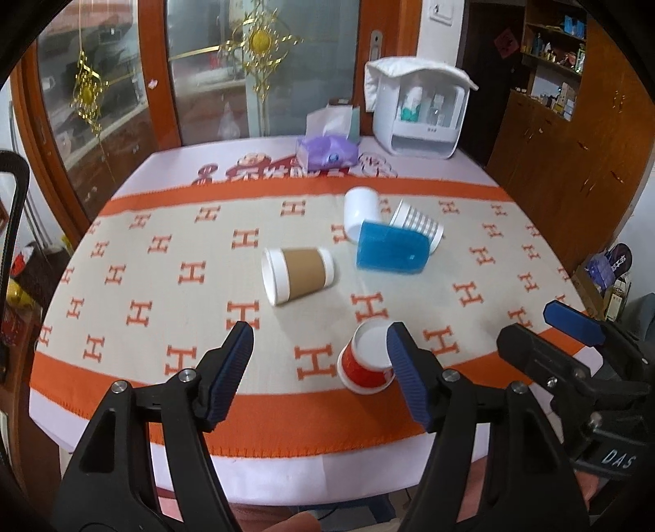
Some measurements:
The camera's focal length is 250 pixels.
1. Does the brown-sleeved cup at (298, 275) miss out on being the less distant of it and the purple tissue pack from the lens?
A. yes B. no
B
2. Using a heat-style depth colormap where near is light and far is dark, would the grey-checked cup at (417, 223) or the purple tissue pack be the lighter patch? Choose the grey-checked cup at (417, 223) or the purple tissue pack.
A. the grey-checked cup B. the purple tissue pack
A
